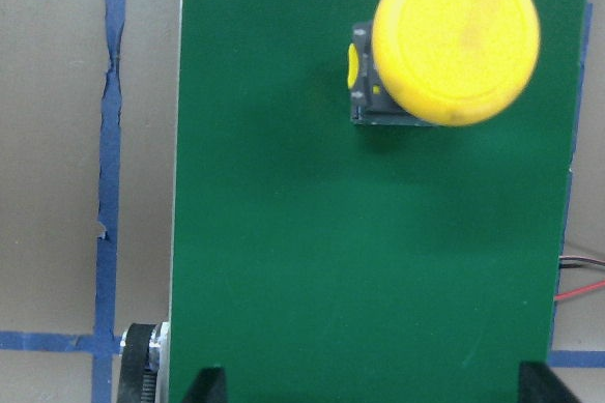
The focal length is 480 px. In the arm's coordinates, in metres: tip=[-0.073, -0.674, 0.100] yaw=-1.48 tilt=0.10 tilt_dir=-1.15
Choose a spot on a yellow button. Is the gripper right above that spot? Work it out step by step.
Yellow button: pixel (457, 21)
Spot straight below the gripper: (358, 347)
Error right in the picture ≈ 0.017 m
Error up in the picture ≈ 0.107 m
Picture right, in the arm's axes = (cos(yaw), sin(yaw)) = (cos(-1.48), sin(-1.48)) = (0.091, -0.996)
Picture up, in the arm's axes = (-sin(yaw), cos(yaw)) = (0.996, 0.091)
Move = error right × picture right + error up × picture up = 0.017 × (0.091, -0.996) + 0.107 × (0.996, 0.091) = (0.108, -0.007) m
New position = tip + move = (-0.073, -0.674) + (0.108, -0.007) = (0.035, -0.681) m
Length of the move = √(0.108² + (-0.007)²) = 0.108 m
Lined up (within 0.02 m)? 0.108 ≥ 0.02, so no
